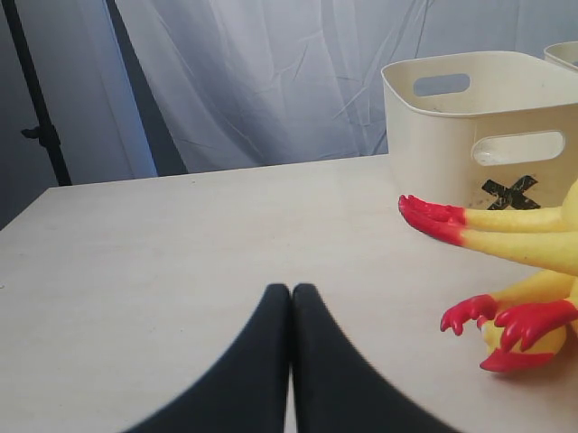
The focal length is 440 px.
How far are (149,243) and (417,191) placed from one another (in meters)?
0.317

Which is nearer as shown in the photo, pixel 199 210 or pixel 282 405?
pixel 282 405

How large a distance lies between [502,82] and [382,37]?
231mm

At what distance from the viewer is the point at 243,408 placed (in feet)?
0.209

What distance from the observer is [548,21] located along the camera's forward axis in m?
0.718

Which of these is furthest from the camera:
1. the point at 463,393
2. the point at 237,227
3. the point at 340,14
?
the point at 340,14

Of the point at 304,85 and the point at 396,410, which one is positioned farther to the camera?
the point at 304,85

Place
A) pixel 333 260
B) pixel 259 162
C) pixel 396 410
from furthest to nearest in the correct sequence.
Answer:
1. pixel 259 162
2. pixel 333 260
3. pixel 396 410

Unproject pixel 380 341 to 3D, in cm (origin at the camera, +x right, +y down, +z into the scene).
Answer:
(7.5, 11.8, 36.1)

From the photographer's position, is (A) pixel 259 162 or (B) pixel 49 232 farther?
(A) pixel 259 162

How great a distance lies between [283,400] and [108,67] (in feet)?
3.126

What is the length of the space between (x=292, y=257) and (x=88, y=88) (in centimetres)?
68.8

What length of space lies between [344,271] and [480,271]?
12.7cm

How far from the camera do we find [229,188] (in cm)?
64.4

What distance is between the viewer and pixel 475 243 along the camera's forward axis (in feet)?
0.801

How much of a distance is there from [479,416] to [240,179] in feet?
1.478

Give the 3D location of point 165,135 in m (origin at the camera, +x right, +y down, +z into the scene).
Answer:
(-0.269, -0.133, 0.982)

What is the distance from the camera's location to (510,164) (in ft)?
1.332

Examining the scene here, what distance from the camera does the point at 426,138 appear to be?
41.4cm

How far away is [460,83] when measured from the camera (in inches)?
25.11

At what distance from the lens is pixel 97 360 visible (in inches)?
15.01

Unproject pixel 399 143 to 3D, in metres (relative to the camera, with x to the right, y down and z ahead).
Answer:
(0.125, -0.058, 0.498)

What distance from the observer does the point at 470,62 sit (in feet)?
1.955
